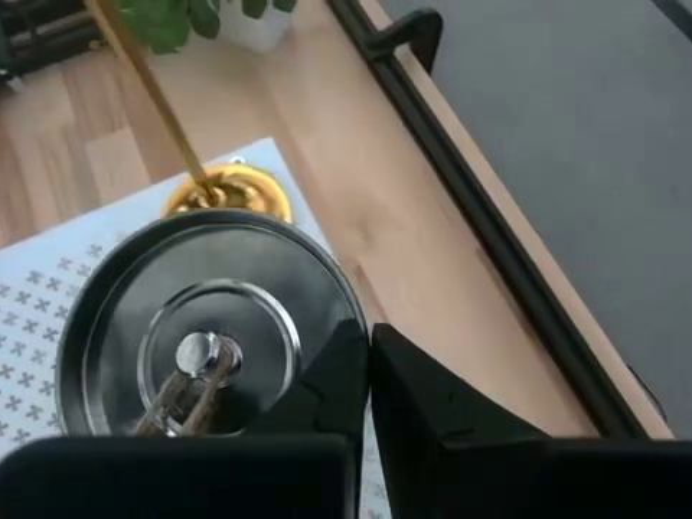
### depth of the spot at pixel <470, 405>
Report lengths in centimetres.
6.7 cm.

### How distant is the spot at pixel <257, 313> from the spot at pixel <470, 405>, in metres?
0.063 m.

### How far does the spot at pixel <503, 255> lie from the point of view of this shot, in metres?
0.361 m.

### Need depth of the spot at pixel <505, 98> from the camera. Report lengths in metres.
1.481 m.

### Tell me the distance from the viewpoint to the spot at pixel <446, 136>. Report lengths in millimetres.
393 mm.

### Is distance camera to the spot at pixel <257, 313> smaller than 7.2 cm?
No.

